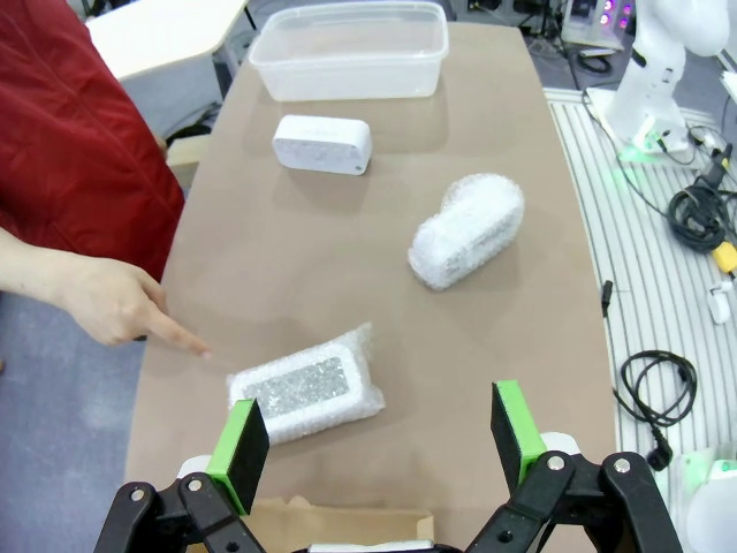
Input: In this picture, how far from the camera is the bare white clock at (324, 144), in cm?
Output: 55.3 cm
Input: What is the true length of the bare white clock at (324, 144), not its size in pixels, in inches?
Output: 5.5 in
